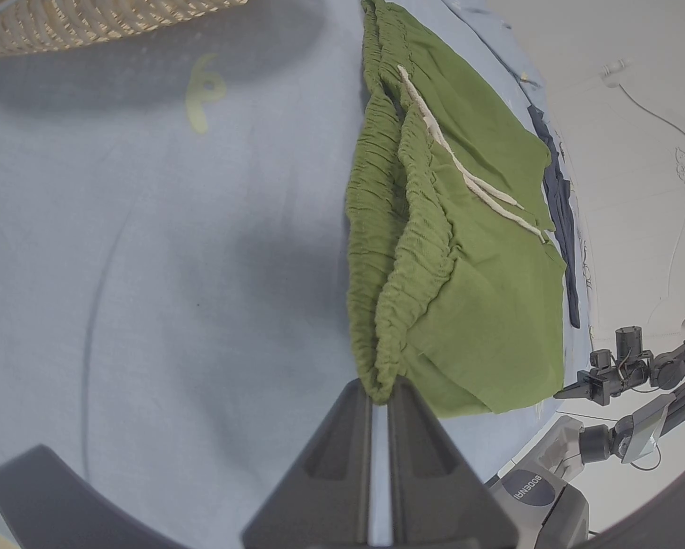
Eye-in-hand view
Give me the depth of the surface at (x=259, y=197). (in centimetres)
I'd say 11.5 centimetres.
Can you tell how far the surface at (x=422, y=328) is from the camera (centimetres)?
Its depth is about 11.2 centimetres.
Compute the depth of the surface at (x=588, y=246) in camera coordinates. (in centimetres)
Close to 68.0 centimetres.
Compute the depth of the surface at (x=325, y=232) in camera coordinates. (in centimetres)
13.2 centimetres or so.
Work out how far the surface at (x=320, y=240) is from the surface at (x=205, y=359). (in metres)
roughly 0.079 metres
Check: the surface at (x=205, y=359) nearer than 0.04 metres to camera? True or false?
false
